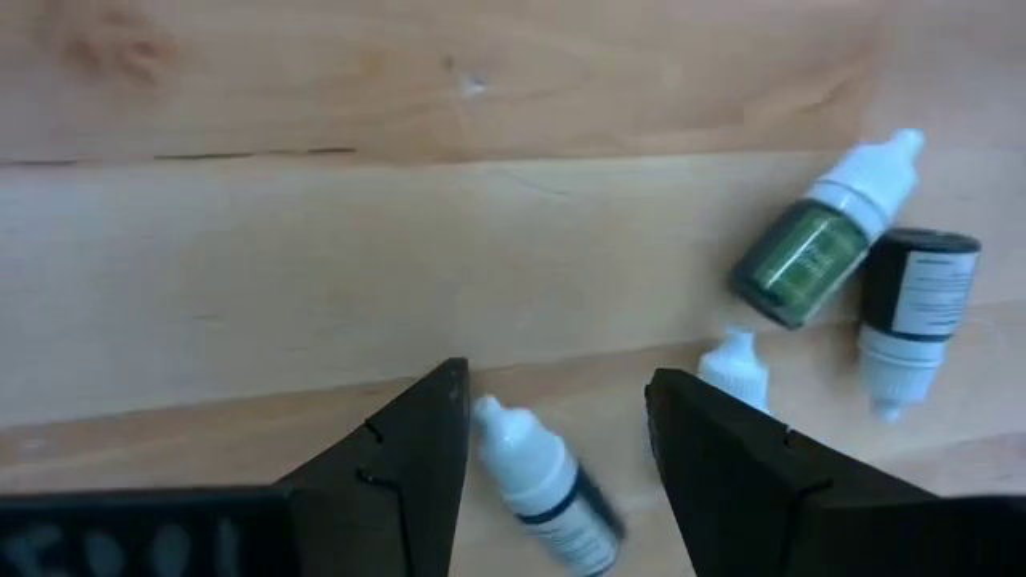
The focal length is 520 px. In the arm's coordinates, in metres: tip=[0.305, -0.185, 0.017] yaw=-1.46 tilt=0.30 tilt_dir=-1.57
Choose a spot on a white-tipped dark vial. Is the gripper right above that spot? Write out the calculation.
White-tipped dark vial: pixel (542, 483)
Spot straight below the gripper: (551, 366)
Offset right in the image ≈ -0.007 m
Offset up in the image ≈ -0.018 m
Image right, in the arm's axes = (cos(yaw), sin(yaw)) = (cos(-1.46), sin(-1.46)) = (0.111, -0.994)
Image up, in the arm's axes = (-sin(yaw), cos(yaw)) = (0.994, 0.111)
Move = offset right · image right + offset up · image up = -0.007 · (0.111, -0.994) + (-0.018) · (0.994, 0.111) = (-0.019, 0.005) m
Goal = tip + move = (0.305, -0.185) + (-0.019, 0.005) = (0.286, -0.180) m
Distance to move = √((-0.019)² + 0.005²) = 0.01965 m
Lined up (within 0.02 m)? 0.01965 < 0.02, so yes
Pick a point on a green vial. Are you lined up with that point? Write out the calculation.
Green vial: pixel (816, 236)
Spot straight below the gripper: (551, 366)
Offset right in the image ≈ 0.051 m
Offset up in the image ≈ 0.031 m
Image right, in the arm's axes = (cos(yaw), sin(yaw)) = (cos(-1.46), sin(-1.46)) = (0.111, -0.994)
Image up, in the arm's axes = (-sin(yaw), cos(yaw)) = (0.994, 0.111)
Move = offset right · image right + offset up · image up = 0.051 · (0.111, -0.994) + 0.031 · (0.994, 0.111) = (0.036, -0.047) m
Goal = tip + move = (0.305, -0.185) + (0.036, -0.047) = (0.341, -0.232) m
Distance to move = √(0.036² + (-0.047)²) = 0.059 m
Lined up (within 0.02 m)? 0.059 ≥ 0.02, so no
